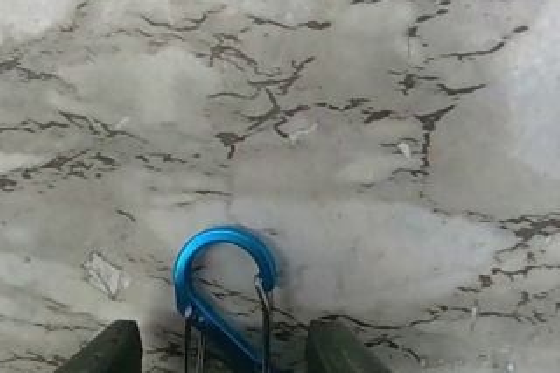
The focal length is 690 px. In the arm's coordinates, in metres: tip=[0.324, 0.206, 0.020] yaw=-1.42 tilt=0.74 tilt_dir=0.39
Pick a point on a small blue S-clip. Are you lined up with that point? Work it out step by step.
Small blue S-clip: at (226, 338)
Going straight down, the gripper lands at: (230, 326)
Error right in the picture ≈ -0.001 m
Error up in the picture ≈ -0.003 m
Picture right, in the arm's axes = (cos(yaw), sin(yaw)) = (cos(-1.42), sin(-1.42)) = (0.150, -0.989)
Picture up, in the arm's axes = (-sin(yaw), cos(yaw)) = (0.989, 0.150)
Move = error right * picture right + error up * picture up = -0.001 * (0.150, -0.989) + (-0.003) * (0.989, 0.150) = (-0.003, 0.001) m
Goal = tip + move = (0.324, 0.206) + (-0.003, 0.001) = (0.321, 0.207) m
Distance to move = sqrt((-0.003)^2 + 0.001^2) = 0.003 m
Lined up (within 0.02 m)? 0.003 < 0.02, so yes
